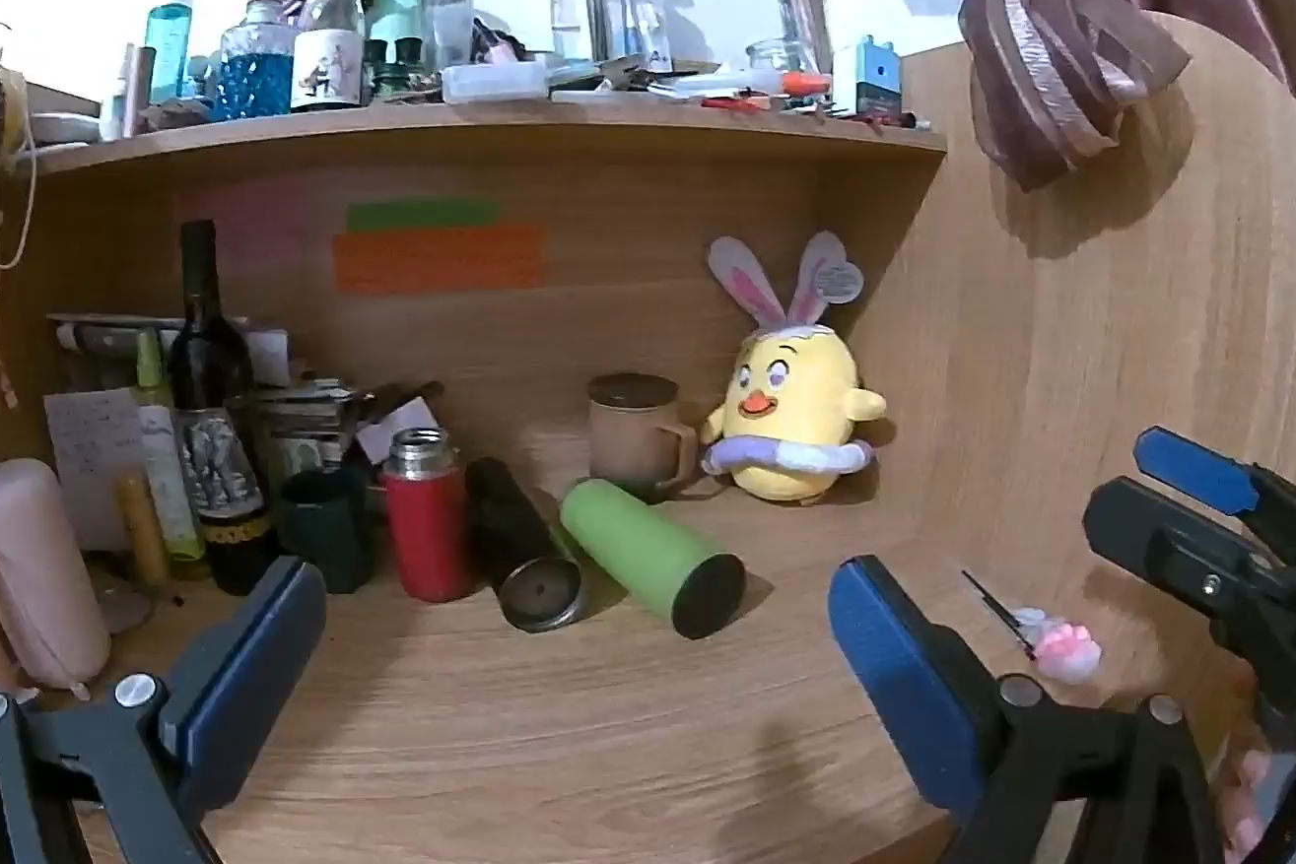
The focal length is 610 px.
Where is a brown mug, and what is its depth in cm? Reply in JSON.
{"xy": [641, 448], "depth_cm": 57.6}
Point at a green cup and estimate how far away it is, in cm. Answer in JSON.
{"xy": [690, 581], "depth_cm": 37.6}
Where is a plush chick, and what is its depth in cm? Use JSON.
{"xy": [794, 390], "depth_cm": 54.6}
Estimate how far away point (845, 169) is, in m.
0.577
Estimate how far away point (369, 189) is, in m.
0.546
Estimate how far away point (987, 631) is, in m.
0.354
